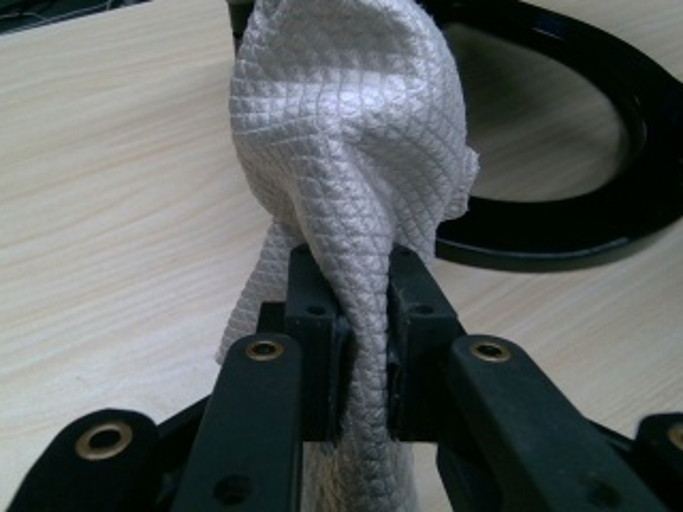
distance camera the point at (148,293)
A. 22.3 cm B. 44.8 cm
A
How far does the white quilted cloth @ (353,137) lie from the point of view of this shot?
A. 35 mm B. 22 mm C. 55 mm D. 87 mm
D
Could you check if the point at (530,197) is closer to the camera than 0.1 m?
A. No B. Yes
A
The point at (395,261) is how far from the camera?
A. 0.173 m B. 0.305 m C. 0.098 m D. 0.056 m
C
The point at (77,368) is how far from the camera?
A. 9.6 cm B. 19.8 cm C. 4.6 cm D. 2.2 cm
B
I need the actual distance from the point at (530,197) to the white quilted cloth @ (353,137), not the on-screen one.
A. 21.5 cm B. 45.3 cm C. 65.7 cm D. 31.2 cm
A
